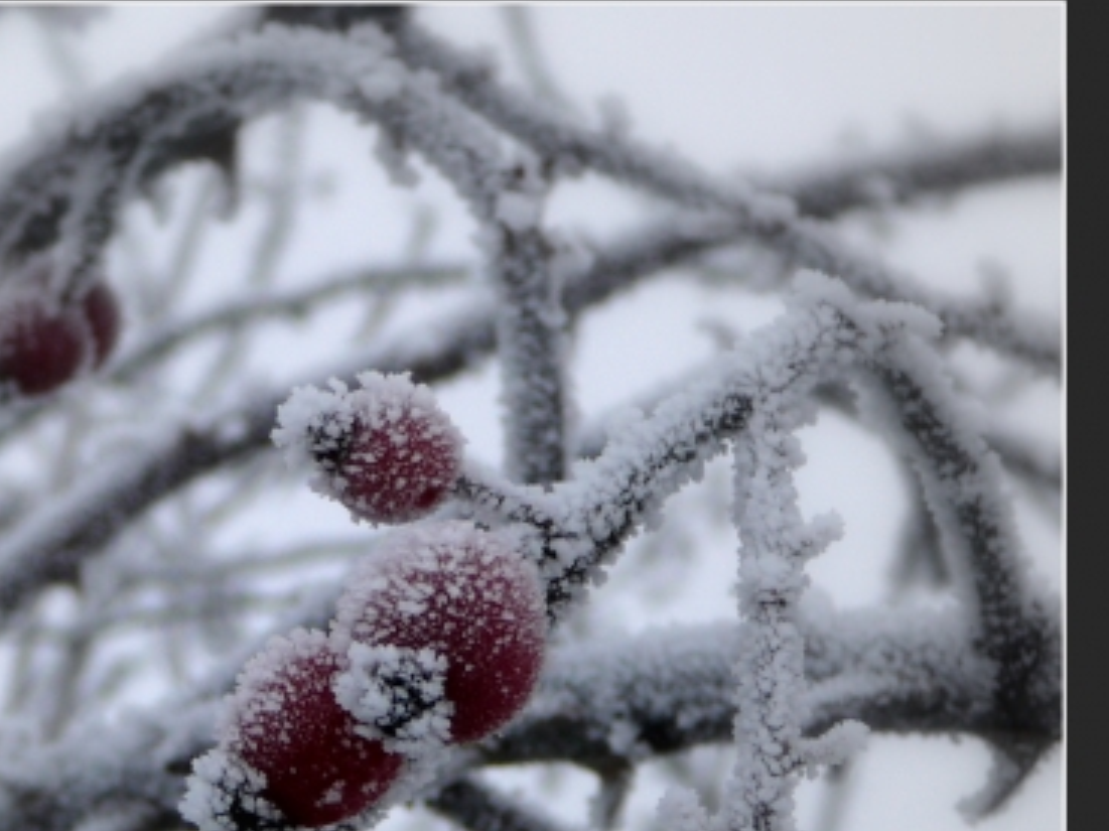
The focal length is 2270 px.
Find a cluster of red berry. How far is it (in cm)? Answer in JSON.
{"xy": [382, 636], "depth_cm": 13.0}
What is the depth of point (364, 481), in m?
0.129
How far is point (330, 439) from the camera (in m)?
0.129
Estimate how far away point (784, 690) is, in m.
0.132
